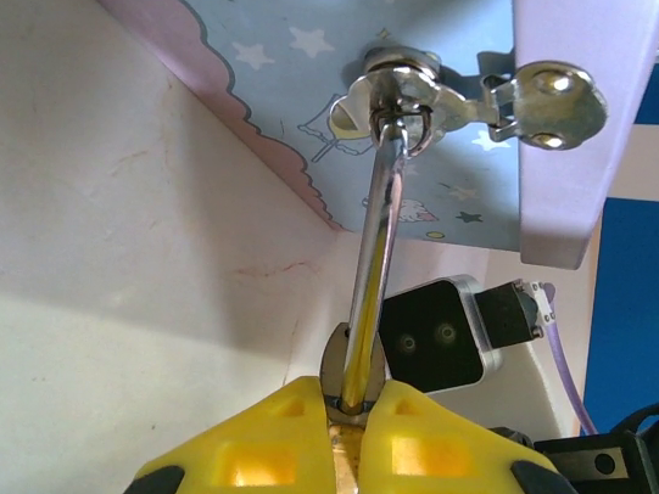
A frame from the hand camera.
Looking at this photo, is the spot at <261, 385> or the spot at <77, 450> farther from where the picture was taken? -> the spot at <261, 385>
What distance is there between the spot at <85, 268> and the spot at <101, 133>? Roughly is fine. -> approximately 2 centimeters
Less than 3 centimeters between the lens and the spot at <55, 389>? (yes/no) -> no
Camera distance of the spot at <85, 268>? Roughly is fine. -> approximately 8 centimeters
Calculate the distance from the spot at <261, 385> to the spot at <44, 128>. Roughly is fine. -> approximately 9 centimeters
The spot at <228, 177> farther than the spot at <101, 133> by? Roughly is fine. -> approximately 3 centimeters
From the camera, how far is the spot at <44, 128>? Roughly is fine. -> approximately 7 centimeters
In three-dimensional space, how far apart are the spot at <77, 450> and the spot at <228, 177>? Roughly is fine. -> approximately 6 centimeters
